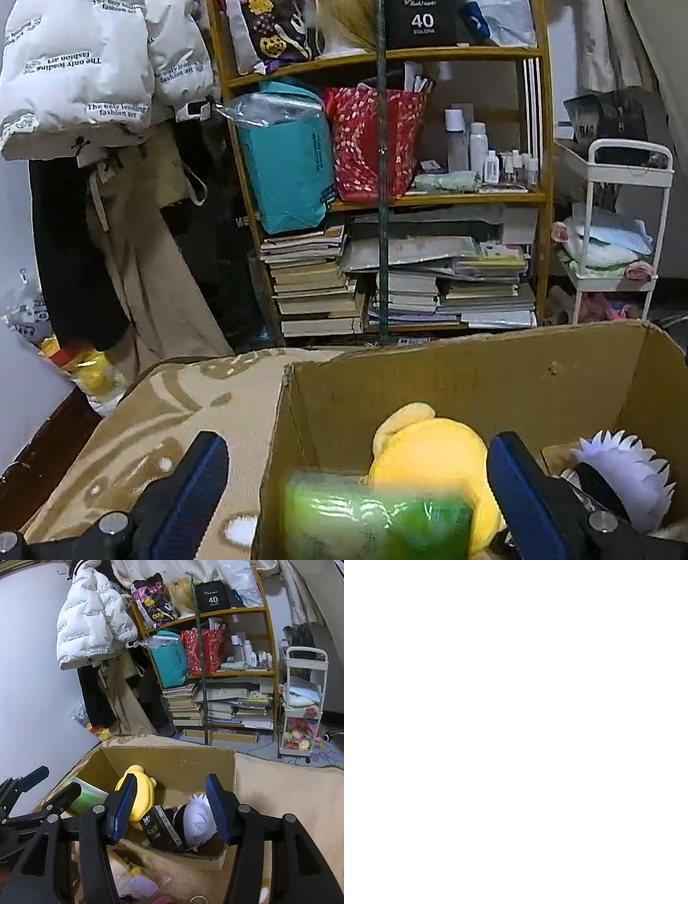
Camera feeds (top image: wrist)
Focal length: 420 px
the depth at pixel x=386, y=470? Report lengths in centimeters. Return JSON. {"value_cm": 21.7}
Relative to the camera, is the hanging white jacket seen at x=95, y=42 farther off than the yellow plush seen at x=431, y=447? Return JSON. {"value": true}
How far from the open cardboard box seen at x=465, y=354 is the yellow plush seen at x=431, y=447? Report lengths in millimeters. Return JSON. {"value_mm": 58}
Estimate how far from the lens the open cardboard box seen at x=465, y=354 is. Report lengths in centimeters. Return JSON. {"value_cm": 23.6}
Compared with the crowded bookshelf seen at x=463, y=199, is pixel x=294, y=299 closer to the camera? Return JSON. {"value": false}
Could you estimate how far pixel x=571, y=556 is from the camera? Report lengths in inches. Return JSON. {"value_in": 2.2}
